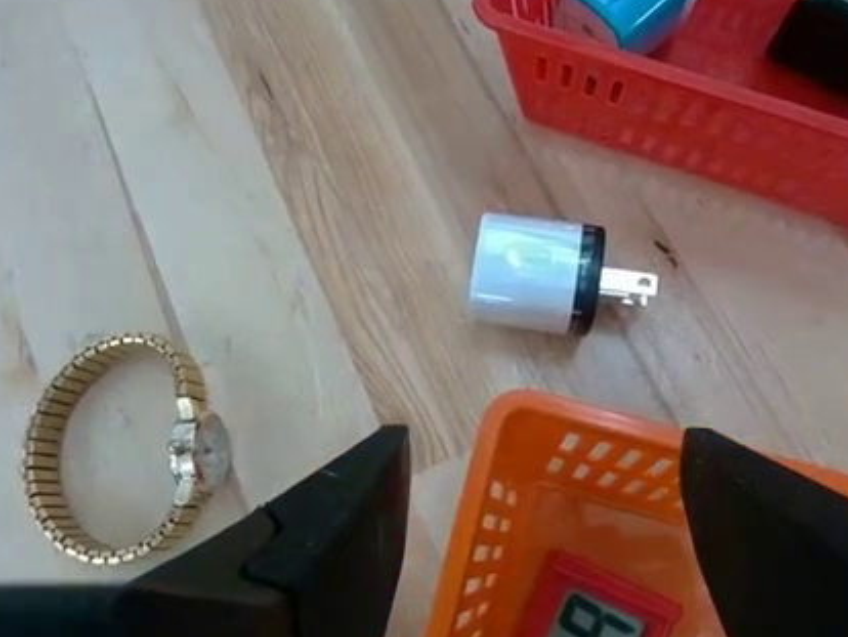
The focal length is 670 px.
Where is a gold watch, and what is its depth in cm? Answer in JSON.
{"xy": [115, 445], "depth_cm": 19.3}
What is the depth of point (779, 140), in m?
0.172
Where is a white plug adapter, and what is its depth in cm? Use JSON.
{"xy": [541, 277], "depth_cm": 17.5}
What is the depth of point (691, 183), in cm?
21.4
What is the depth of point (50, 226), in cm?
21.0
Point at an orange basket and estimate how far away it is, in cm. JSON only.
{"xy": [650, 564], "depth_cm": 18.3}
